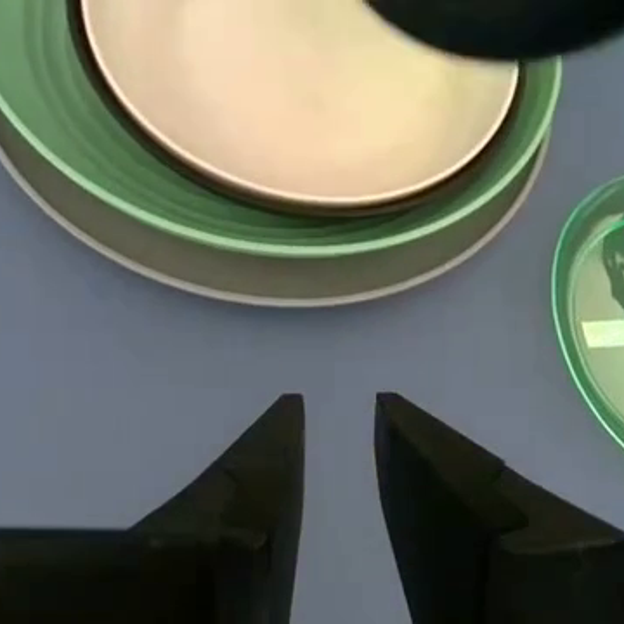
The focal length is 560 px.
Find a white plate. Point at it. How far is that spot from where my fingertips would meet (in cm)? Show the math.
Where the fingertips would meet: at (336, 415), depth ≈ 11.0 cm
White plate: at (319, 111), depth ≈ 23.4 cm
Forward = object depth − fingertip depth = 23.4 − 11.0 = 12.4 cm
Right of the fingertips ≈ 0.5 cm
Down from the fingertips ≈ -10.5 cm
Distance = √(forward² + right² + down²) = √(12.4² + 0.5² + (-10.5)²) = 16.3 cm
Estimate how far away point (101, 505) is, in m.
0.194
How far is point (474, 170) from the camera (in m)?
0.223
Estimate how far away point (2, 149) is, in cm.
21.7
